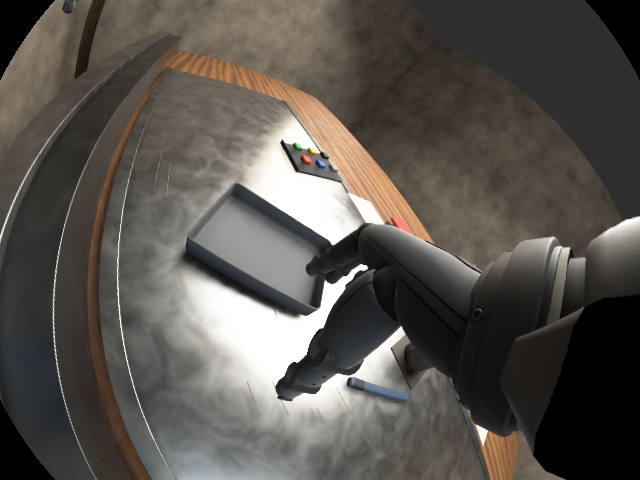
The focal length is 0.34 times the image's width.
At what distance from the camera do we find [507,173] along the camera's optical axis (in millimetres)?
1546

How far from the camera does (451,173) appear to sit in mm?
2022

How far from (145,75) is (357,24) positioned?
2447 millimetres

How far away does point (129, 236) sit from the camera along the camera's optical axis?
22.0 centimetres

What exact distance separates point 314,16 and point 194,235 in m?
2.46

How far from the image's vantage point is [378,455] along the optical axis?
0.719 ft

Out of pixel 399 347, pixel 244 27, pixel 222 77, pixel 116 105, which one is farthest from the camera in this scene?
pixel 244 27

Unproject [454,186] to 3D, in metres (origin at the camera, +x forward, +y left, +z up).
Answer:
(2.010, -1.485, 0.591)

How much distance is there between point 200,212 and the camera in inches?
12.67

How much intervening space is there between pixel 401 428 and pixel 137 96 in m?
0.93

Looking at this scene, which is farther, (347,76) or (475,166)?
(347,76)

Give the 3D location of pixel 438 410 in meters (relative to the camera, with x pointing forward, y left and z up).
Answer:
(0.345, -0.283, -0.407)

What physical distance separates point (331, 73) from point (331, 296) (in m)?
2.66

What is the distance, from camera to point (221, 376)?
0.665 feet

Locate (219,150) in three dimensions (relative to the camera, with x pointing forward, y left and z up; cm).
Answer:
(44.3, 23.8, 21.2)

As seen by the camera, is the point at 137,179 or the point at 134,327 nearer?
the point at 134,327

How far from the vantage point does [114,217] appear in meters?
0.21

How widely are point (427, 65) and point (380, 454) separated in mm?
3520

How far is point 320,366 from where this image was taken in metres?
0.09

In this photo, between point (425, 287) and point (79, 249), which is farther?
point (79, 249)

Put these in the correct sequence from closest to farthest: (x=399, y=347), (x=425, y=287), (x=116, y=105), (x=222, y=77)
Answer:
1. (x=425, y=287)
2. (x=116, y=105)
3. (x=399, y=347)
4. (x=222, y=77)

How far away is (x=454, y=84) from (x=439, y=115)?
512 millimetres

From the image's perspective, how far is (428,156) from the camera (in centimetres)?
220.5
